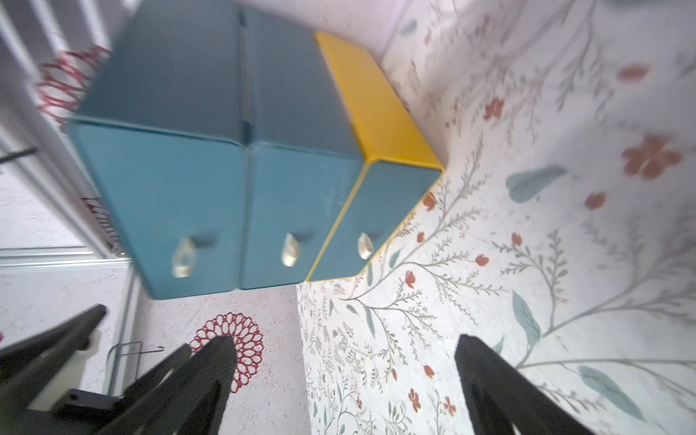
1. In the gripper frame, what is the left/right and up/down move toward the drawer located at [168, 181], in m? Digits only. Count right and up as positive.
[-0.091, 0.046]
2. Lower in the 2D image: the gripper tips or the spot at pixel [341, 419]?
the spot at pixel [341, 419]
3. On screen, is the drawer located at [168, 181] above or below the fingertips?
above
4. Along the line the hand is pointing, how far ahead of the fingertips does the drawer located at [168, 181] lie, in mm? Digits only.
54
